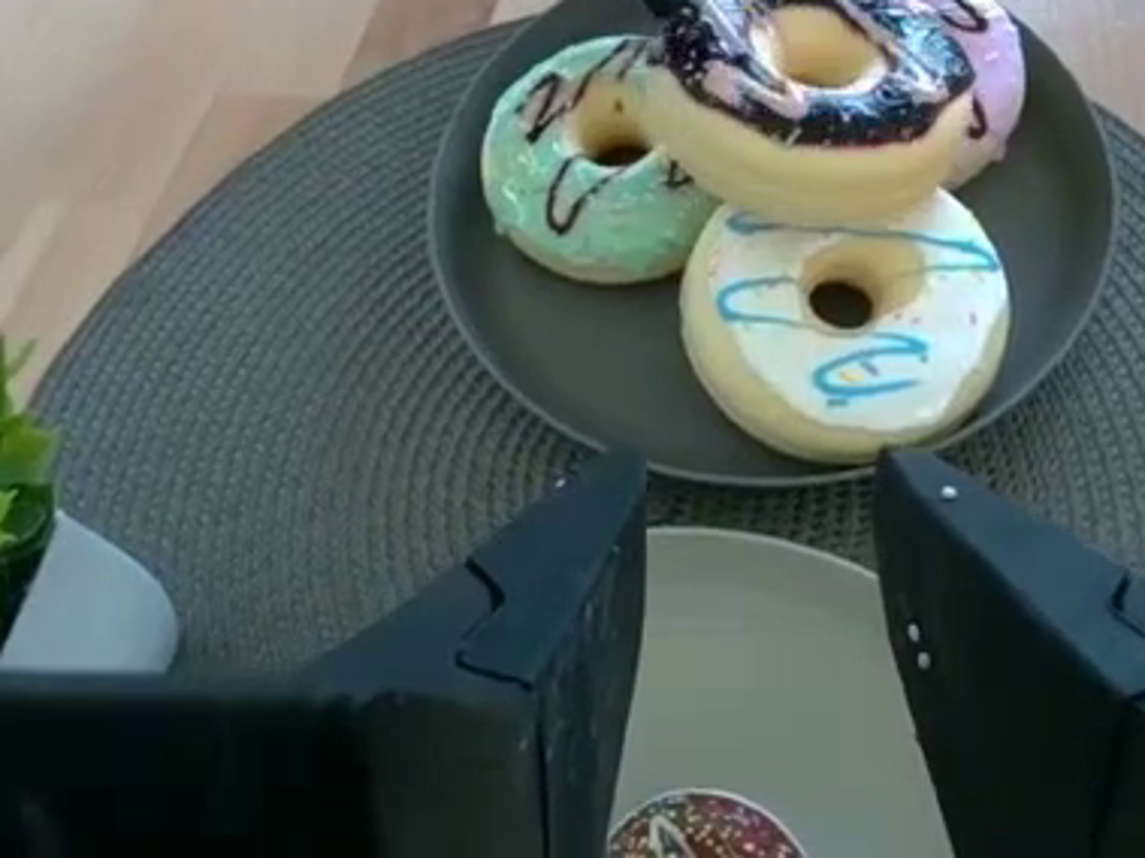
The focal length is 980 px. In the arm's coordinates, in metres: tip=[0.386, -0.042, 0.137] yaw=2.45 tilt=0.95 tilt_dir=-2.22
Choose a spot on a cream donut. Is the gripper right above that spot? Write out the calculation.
Cream donut: at (844, 315)
Spot straight below the gripper: (738, 746)
Error right in the picture ≈ 0.033 m
Error up in the picture ≈ 0.101 m
Picture right, in the arm's axes = (cos(yaw), sin(yaw)) = (cos(2.45), sin(2.45)) = (-0.770, 0.638)
Picture up, in the arm's axes = (-sin(yaw), cos(yaw)) = (-0.638, -0.770)
Move = error right × picture right + error up × picture up = 0.033 × (-0.770, 0.638) + 0.101 × (-0.638, -0.770) = (-0.090, -0.057) m
New position = tip + move = (0.386, -0.042) + (-0.090, -0.057) = (0.296, -0.099) m
Distance to move = √((-0.090)² + (-0.057)²) = 0.107 m
Lined up (within 0.02 m)? 0.107 ≥ 0.02, so no
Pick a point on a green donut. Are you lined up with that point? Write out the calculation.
Green donut: at (581, 158)
Spot straight below the gripper: (738, 746)
Error right in the picture ≈ -0.039 m
Error up in the picture ≈ 0.156 m
Picture right, in the arm's axes = (cos(yaw), sin(yaw)) = (cos(2.45), sin(2.45)) = (-0.770, 0.638)
Picture up, in the arm's axes = (-sin(yaw), cos(yaw)) = (-0.638, -0.770)
Move = error right × picture right + error up × picture up = -0.039 × (-0.770, 0.638) + 0.156 × (-0.638, -0.770) = (-0.069, -0.145) m
New position = tip + move = (0.386, -0.042) + (-0.069, -0.145) = (0.317, -0.187) m
Distance to move = √((-0.069)² + (-0.145)²) = 0.161 m
Lined up (within 0.02 m)? 0.161 ≥ 0.02, so no
